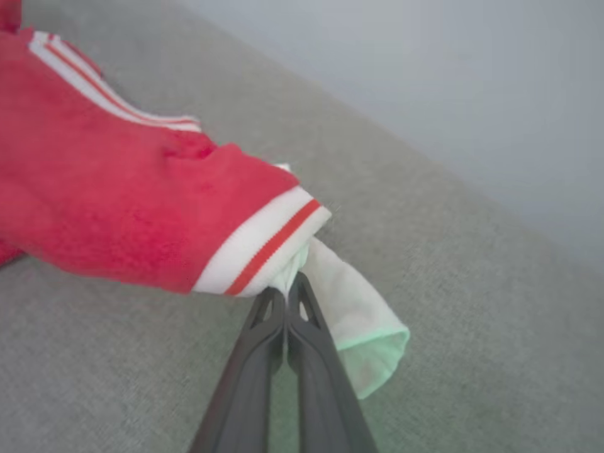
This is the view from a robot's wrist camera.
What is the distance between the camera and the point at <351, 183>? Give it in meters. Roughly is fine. 0.23 m, roughly.
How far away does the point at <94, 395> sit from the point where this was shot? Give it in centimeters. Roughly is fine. I'd say 13 cm.
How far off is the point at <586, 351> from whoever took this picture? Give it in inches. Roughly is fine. The point at <586, 351> sits about 7 in away.
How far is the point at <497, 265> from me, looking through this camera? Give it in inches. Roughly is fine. 8 in or so.
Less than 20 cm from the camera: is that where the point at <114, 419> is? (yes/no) yes
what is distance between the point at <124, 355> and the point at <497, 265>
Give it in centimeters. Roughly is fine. Somewhere around 23 cm.
